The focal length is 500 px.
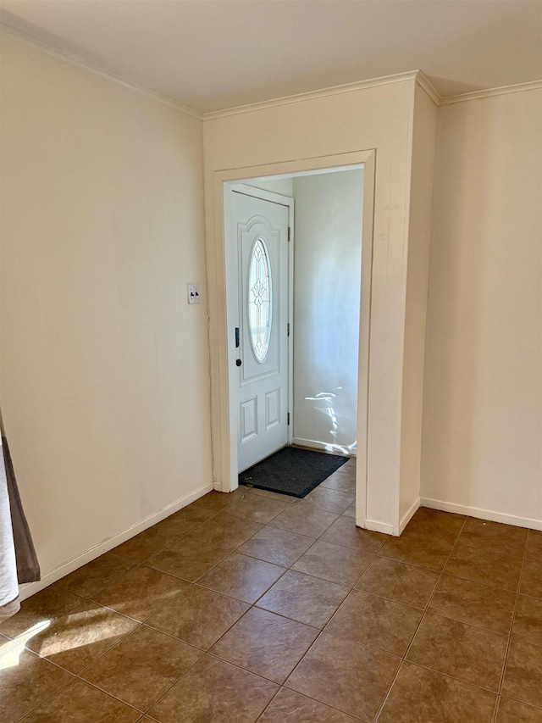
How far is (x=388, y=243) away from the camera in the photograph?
262 centimetres

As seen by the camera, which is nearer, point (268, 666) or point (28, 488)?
point (268, 666)

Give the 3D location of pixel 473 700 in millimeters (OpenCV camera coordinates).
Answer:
(712, 1189, 1740)

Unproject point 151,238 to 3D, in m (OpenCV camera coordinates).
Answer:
(-0.67, -0.69, 2.79)

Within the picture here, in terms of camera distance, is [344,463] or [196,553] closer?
[196,553]

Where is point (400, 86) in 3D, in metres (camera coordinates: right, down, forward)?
(0.66, -1.38, 2.50)

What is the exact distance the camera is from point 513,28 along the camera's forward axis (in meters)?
2.03

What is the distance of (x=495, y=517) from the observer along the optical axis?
302 cm

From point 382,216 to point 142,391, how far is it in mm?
1625

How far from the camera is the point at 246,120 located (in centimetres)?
295

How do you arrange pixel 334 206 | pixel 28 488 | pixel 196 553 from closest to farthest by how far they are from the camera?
pixel 28 488, pixel 196 553, pixel 334 206

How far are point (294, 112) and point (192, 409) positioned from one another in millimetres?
1883

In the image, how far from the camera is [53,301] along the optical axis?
230 centimetres

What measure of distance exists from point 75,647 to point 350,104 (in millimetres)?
2867

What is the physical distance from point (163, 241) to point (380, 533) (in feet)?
6.93

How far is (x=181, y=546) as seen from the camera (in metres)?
2.76

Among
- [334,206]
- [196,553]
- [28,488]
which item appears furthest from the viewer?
[334,206]

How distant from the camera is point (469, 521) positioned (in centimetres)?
303

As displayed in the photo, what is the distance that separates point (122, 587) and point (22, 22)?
2495mm

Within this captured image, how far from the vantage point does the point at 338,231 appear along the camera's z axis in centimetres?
397

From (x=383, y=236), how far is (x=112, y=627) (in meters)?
2.26

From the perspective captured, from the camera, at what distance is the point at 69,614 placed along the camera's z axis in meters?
2.19

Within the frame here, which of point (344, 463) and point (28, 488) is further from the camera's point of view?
point (344, 463)
